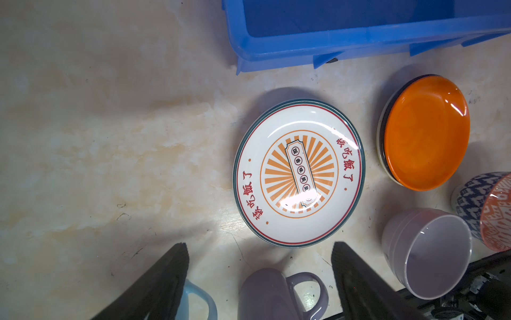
In the direction the gripper is pointing, how far off is the orange-sunburst white plate seen at 299,175 in mm? Roughly is fine. Just the number.
150
Along the direction of approach, how far does the lavender mug seen at 268,299 lie ahead of the tips in mm? Roughly is fine. Just the number.
57
From the jaws, how far left or right is the orange-sunburst white plate seen at 299,175 in mm? Roughly is fine. Just the number. Count right as positive.
60
Say whether the lavender mug seen at 268,299 is left of the gripper. (yes/no)
No.
For the hand to aim right at the lavender mug seen at 268,299, up or down according to its camera?
down
